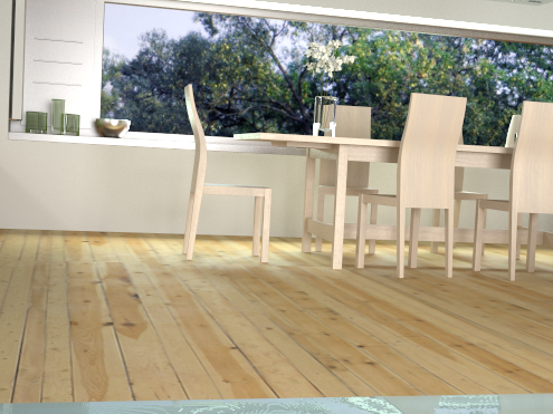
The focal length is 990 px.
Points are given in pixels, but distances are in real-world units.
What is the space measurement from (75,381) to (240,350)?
0.66 m

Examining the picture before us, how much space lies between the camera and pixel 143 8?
307 inches

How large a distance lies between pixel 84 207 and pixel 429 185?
295 centimetres

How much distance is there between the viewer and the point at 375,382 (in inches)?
113

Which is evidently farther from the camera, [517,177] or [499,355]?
[517,177]

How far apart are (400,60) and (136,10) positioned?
2.18 meters

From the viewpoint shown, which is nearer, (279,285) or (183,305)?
(183,305)

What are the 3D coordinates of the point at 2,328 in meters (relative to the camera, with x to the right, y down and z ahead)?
(-0.93, 0.42, 3.46)

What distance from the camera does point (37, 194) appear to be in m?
7.31

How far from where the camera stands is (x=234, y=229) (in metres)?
7.62

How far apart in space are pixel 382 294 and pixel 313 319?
902 millimetres

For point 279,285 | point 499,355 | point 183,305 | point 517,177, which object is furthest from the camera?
point 517,177

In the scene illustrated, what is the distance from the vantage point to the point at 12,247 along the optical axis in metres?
6.07

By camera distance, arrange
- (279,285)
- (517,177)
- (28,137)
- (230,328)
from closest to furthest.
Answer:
(230,328), (279,285), (517,177), (28,137)

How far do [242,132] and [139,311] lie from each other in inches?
167

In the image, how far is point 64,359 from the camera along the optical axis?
3.00 m

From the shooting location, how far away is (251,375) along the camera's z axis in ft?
9.48

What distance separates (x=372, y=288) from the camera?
4925 mm

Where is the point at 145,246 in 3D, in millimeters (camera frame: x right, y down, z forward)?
(-842, 255, 6507)

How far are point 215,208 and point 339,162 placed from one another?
6.97ft

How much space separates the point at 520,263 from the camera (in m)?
6.50

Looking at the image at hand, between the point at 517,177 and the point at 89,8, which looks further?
the point at 89,8

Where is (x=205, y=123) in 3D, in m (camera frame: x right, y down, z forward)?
(-0.56, -0.66, 7.96)
